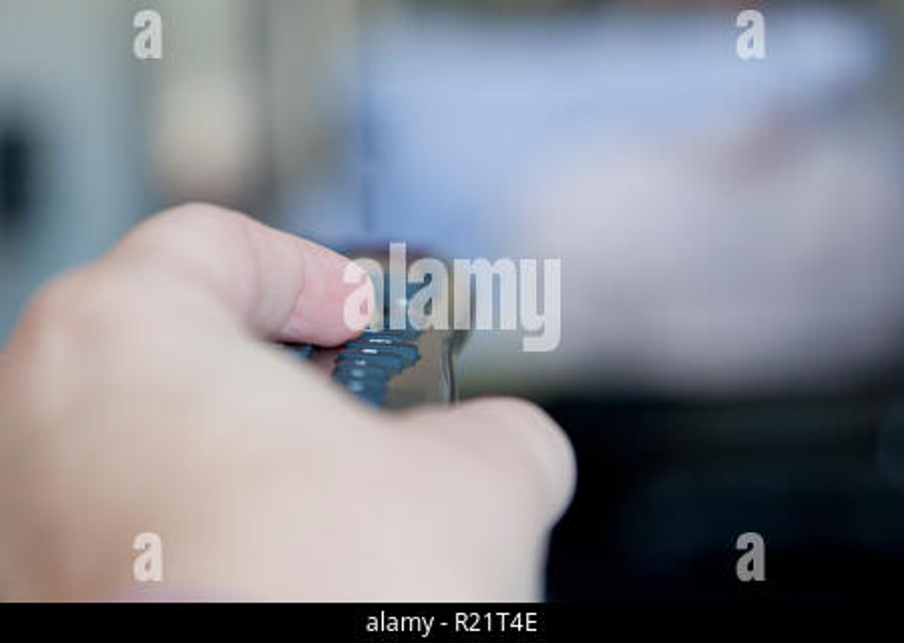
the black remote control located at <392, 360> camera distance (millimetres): 463
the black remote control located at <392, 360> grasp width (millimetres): 46
